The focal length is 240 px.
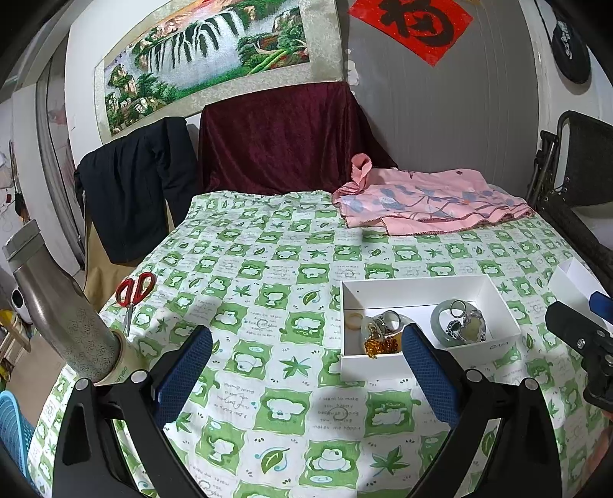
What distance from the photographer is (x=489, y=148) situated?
0.58 m

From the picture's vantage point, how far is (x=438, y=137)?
2.039ft

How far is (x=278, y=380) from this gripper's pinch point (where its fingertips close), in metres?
0.11

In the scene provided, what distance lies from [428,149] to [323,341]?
2.407ft

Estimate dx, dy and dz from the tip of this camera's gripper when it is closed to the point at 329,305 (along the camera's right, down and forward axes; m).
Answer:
(0.027, 0.018, 0.148)

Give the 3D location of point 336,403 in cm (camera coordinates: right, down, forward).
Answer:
(2.5, 12.6, 18.0)

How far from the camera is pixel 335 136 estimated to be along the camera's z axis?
0.51 m

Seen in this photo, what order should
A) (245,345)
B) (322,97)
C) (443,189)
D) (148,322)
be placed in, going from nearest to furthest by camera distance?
(245,345)
(148,322)
(322,97)
(443,189)

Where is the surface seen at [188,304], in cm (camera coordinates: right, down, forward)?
(-16.8, 6.2, 29.9)

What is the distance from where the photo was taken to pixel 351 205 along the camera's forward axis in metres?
0.47

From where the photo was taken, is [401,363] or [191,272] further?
[191,272]

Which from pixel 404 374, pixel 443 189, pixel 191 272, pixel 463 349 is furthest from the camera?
pixel 443 189

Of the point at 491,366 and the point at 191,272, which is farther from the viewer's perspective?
the point at 191,272

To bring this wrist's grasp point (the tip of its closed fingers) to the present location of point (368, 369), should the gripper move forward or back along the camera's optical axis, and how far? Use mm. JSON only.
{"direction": "forward", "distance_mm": 50}

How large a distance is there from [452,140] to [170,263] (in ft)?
2.89

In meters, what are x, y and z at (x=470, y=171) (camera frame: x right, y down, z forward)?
(0.552, -0.301, 0.618)

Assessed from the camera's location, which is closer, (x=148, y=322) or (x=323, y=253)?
(x=148, y=322)

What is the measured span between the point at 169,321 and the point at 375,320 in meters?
0.26

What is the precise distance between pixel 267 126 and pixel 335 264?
410 millimetres

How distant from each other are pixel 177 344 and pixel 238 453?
147mm

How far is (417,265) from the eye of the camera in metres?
0.32

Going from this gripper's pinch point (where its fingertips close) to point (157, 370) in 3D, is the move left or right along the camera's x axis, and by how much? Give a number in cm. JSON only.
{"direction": "left", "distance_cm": 5.5}

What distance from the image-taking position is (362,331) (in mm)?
229

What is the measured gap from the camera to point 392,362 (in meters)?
0.17

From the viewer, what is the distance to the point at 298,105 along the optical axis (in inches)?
18.84

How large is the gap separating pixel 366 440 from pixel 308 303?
0.17 m

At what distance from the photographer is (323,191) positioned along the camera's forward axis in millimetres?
562
